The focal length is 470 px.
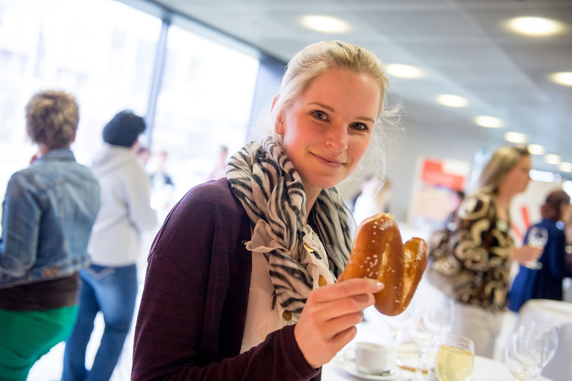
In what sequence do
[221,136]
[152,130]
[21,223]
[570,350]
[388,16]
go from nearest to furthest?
[21,223]
[570,350]
[388,16]
[152,130]
[221,136]

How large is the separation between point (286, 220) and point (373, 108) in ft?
1.05

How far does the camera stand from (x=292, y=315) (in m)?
0.99

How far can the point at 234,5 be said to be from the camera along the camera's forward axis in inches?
195

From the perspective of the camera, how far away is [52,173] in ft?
6.73

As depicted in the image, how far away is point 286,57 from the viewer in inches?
287

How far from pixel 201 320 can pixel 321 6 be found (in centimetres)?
413

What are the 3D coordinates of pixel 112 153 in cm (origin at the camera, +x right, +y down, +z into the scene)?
(-102, -22, 275)

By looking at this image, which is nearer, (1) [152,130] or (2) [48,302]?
(2) [48,302]

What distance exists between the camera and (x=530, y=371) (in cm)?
137

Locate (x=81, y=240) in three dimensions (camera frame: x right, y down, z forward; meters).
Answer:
(-0.96, 0.24, 2.20)

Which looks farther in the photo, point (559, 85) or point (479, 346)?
point (559, 85)

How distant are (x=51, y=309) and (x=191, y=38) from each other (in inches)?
192

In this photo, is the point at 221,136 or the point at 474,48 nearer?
the point at 474,48

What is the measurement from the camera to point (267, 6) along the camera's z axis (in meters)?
4.74

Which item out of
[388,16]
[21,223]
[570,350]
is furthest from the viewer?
[388,16]

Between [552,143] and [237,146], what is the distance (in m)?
7.78

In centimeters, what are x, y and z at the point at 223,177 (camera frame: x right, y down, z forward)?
(-14, -3, 102)

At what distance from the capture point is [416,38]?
4.95 m

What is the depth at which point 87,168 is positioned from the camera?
229 centimetres

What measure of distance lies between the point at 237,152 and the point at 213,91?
5.60 metres

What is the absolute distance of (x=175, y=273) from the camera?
33.4 inches

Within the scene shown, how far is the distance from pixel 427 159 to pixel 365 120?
35.0 ft
